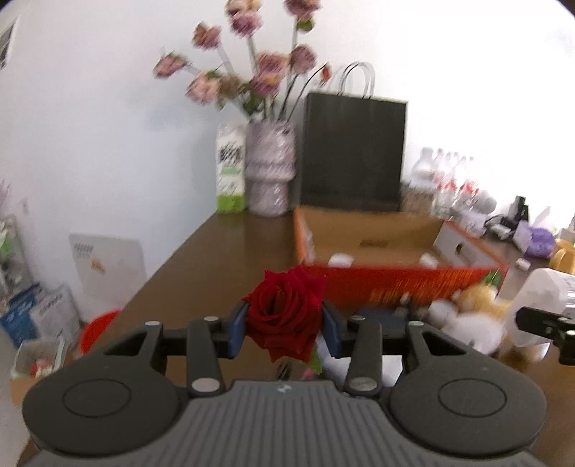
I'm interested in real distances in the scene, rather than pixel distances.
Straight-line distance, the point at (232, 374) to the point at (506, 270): 40.3cm.
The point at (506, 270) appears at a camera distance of 30.5cm.
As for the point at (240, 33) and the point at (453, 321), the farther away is the point at (240, 33).
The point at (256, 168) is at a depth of 64.3cm.
